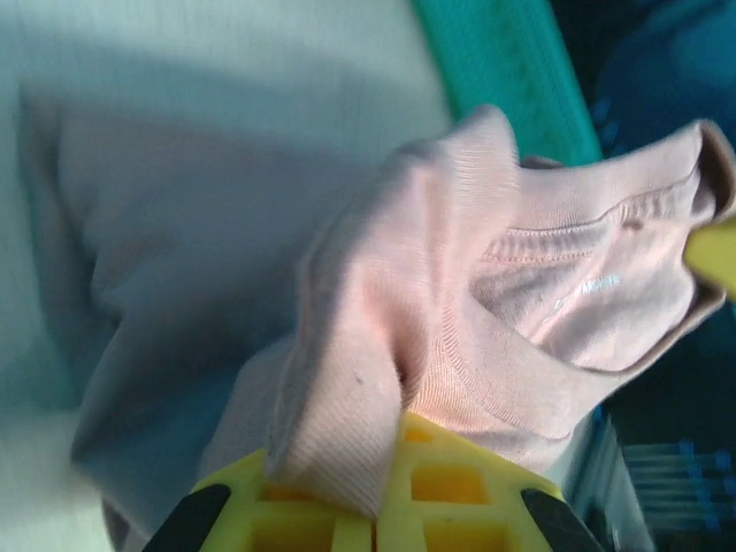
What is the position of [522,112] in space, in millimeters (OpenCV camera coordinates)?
(164, -173, 473)

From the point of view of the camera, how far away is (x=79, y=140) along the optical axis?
17.6 centimetres

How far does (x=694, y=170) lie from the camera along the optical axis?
6.75 inches

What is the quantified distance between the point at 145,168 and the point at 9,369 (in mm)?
95

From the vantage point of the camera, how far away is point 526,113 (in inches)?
18.70

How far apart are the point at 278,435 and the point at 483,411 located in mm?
67

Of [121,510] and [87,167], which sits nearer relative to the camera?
[121,510]

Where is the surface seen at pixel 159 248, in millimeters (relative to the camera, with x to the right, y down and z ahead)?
(-85, -11, 182)

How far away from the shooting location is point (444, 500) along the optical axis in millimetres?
72

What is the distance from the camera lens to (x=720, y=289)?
0.191 m

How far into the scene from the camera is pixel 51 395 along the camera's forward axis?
0.482ft

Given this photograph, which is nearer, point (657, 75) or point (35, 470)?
point (35, 470)

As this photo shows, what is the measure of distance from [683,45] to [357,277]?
0.743 m

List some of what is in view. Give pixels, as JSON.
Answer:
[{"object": "pink cloth", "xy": [460, 322]}]

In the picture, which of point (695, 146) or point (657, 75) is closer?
point (695, 146)

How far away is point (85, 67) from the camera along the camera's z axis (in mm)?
188

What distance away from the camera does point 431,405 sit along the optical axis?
9.7 centimetres

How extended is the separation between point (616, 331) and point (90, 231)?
206 millimetres
